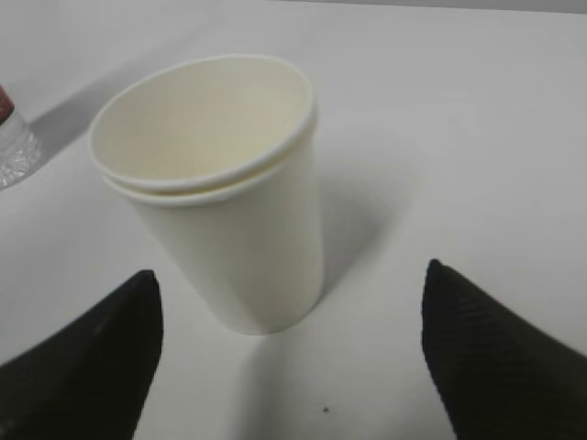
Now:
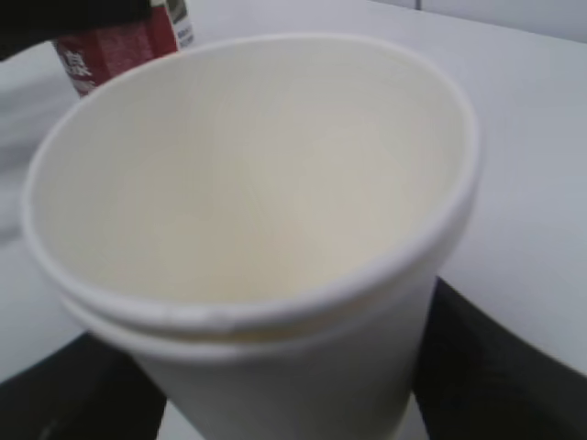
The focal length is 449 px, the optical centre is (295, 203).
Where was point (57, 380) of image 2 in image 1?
on the gripper
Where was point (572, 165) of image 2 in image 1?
[325, 95]
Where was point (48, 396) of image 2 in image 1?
on the gripper
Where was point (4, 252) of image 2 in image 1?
out of view
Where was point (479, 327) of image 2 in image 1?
on the gripper
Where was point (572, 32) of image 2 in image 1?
out of view
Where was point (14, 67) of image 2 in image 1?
out of view
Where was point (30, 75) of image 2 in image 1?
out of view
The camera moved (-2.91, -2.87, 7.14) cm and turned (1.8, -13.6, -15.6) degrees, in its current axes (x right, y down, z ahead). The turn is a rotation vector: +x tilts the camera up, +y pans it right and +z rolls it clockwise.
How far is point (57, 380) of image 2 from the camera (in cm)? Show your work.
In image 1: it moves with the camera, so can't triangulate
Estimated depth ≈ 7.1 cm
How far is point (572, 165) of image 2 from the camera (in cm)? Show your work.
In image 1: (325, 95)
Lens distortion: small
With the camera's turn undone = (325, 95) rotated by (-1.8, 13.6, 15.6) degrees = (462, 132)
Parallax in x = 462 - 572 = -110 px
Pixels from centre = 462 - 295 = 167 px
Depth = (focal length × move right - pixels from centre × move ahead) / parallax = (449 × (-2.91) - 167 × 7.14) / (-110) = (-1306.59 - 1192.38) / (-110) = -2498.97 / (-110) = 22.7 cm
